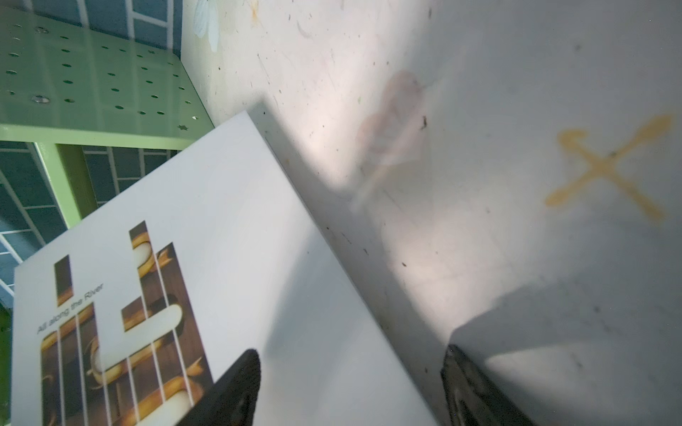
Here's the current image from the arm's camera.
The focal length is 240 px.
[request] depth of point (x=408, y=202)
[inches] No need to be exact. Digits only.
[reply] 4
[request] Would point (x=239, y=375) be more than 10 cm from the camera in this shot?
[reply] Nope
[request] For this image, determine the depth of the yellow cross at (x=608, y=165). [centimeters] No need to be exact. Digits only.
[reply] 6
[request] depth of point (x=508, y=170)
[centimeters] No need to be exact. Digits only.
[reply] 7
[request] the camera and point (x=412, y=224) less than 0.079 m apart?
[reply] Nope
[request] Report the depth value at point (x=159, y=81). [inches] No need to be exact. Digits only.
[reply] 11
